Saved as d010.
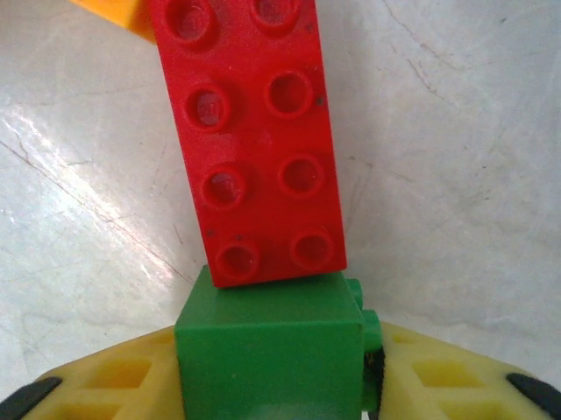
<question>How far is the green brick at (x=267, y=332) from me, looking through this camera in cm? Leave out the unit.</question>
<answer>6.8</answer>
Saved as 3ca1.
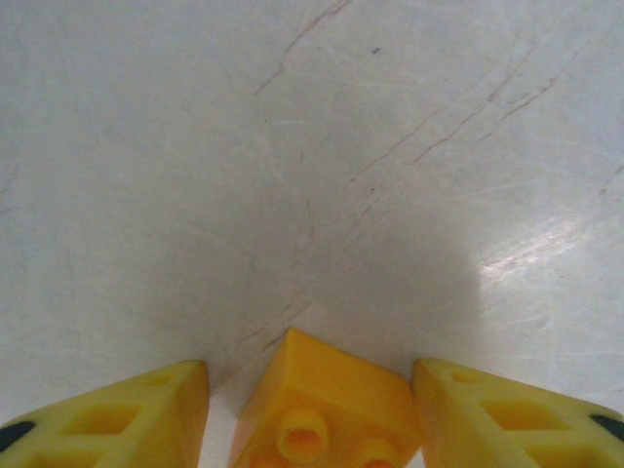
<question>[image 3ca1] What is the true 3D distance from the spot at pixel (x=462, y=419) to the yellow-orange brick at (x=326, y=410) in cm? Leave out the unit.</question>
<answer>2.5</answer>
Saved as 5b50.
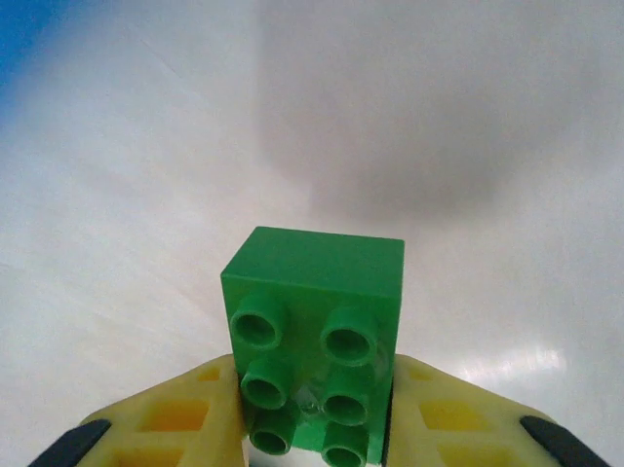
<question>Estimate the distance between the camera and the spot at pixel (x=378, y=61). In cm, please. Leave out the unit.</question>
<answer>11.7</answer>
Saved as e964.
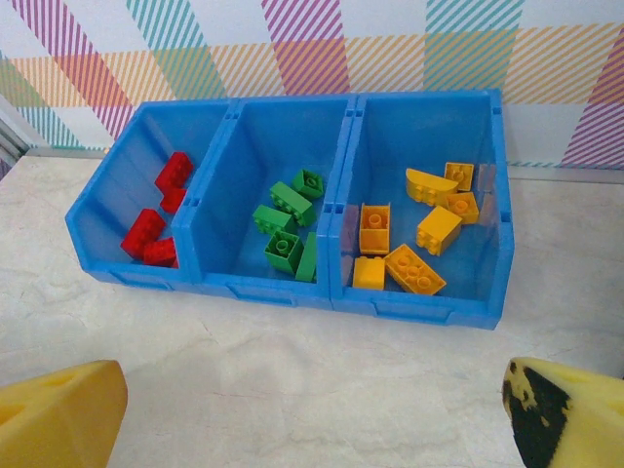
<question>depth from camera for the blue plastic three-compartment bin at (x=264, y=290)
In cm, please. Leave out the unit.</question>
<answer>39.6</answer>
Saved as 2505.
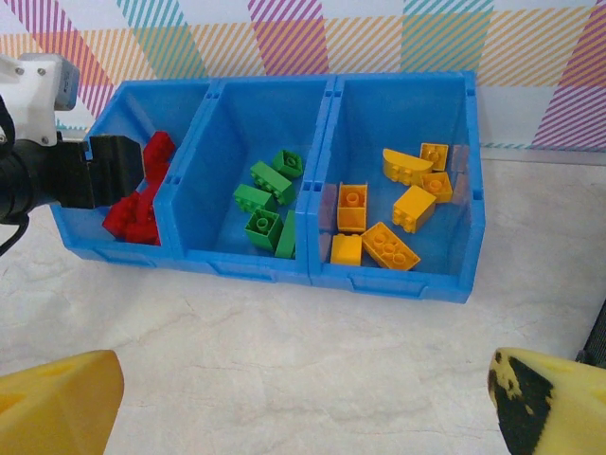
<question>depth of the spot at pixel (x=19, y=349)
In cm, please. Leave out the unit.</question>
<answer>44.6</answer>
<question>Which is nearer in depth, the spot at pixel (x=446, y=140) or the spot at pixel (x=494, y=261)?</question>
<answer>spot at pixel (x=494, y=261)</answer>
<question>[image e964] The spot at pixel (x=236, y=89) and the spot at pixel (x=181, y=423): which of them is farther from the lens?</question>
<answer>spot at pixel (x=236, y=89)</answer>
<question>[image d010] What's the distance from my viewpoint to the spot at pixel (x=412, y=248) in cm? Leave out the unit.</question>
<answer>9.7</answer>
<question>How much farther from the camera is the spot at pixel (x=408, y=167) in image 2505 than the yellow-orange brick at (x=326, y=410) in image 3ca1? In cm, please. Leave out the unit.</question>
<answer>37.4</answer>
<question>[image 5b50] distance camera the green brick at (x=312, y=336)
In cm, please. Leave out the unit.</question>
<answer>7.2</answer>
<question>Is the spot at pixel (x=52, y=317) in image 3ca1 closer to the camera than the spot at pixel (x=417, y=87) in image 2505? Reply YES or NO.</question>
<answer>YES</answer>
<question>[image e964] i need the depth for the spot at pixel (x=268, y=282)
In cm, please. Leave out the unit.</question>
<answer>39.4</answer>
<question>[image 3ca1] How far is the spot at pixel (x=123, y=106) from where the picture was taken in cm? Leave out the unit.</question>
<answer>7.4</answer>
